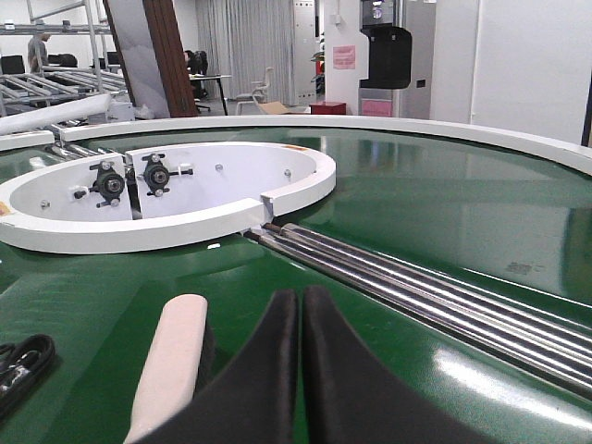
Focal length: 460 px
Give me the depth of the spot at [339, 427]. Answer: 6.2 centimetres
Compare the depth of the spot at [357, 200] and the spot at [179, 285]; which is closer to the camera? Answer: The spot at [179, 285]
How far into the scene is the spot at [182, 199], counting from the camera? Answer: 116.1 centimetres
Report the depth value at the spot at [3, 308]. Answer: 50.1 centimetres
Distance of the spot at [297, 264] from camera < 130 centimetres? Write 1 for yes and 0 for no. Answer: 1
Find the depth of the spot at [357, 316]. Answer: 46.0 centimetres
